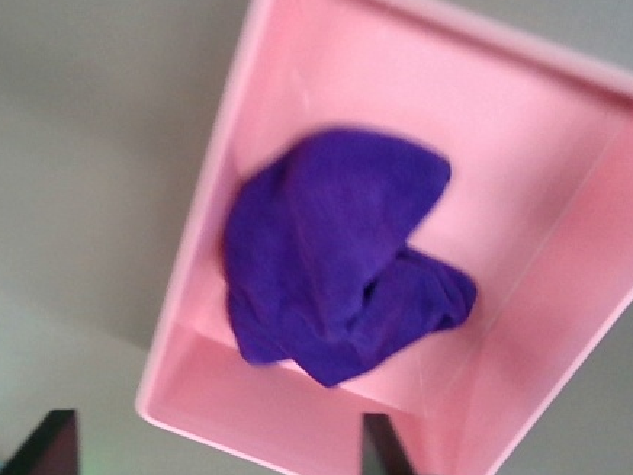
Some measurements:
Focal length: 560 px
> From this vantage point, how far off is the spot at [444, 382] (millimetres)? Return JSON.
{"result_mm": 485}
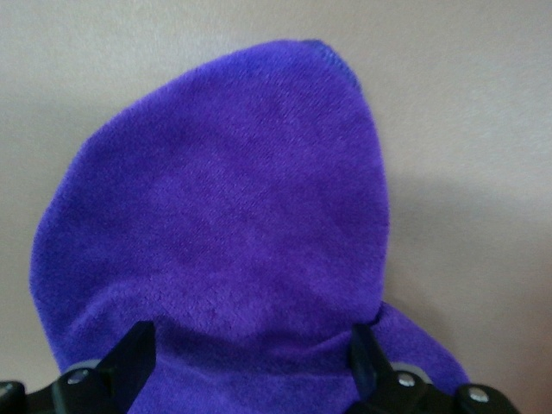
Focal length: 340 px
> From this vantage point, how far off is the spot at [467, 243] (millimetres)? Return JSON.
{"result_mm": 159}
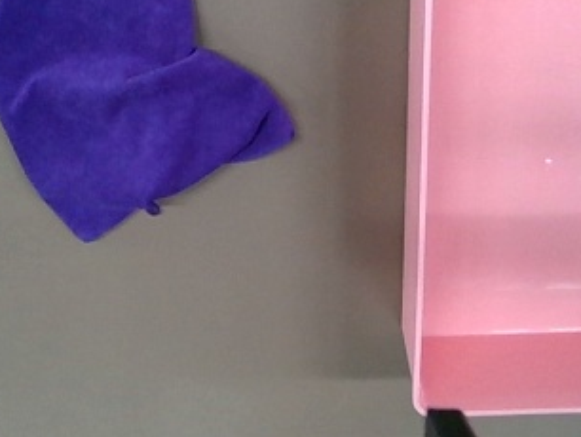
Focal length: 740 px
> From this vantage point, how far off is the spot at [420, 208] (millimetres)? Return JSON.
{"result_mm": 492}
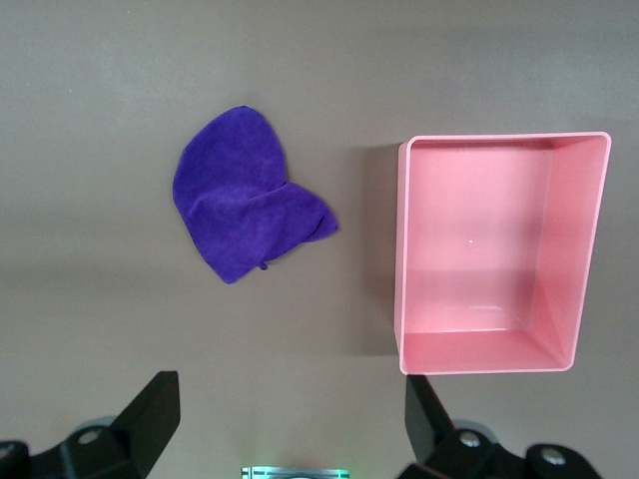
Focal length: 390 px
> From this vantage point, how far off is the spot at [359, 357] (millimetres)? Return JSON.
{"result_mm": 640}
